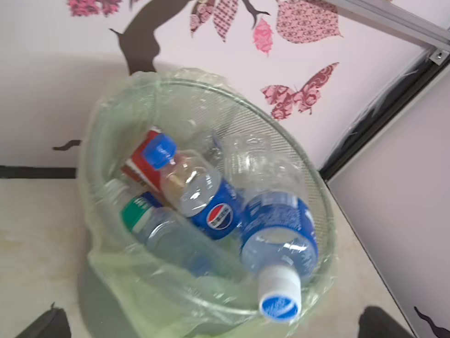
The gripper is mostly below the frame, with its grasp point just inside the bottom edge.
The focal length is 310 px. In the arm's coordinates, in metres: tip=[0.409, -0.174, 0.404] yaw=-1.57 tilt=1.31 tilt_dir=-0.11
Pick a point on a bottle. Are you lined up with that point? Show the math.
Bottle: pixel (194, 189)
Going straight down, the gripper lands: below the image
Gap right in the image ≈ 0.037 m
Gap up in the image ≈ 0.160 m
Image right, in the arm's axes = (cos(yaw), sin(yaw)) = (cos(-1.57), sin(-1.57)) = (0.001, -1.000)
Image up, in the arm's axes = (-sin(yaw), cos(yaw)) = (1.000, 0.001)
Move = gap right × image right + gap up × image up = 0.037 × (0.001, -1.000) + 0.160 × (1.000, 0.001) = (0.160, -0.037) m
Target = tip + move = (0.409, -0.174) + (0.160, -0.037) = (0.569, -0.211) m
Distance to move = √(0.160² + (-0.037)²) = 0.164 m
Lined up (within 0.02 m)? 0.164 ≥ 0.02, so no
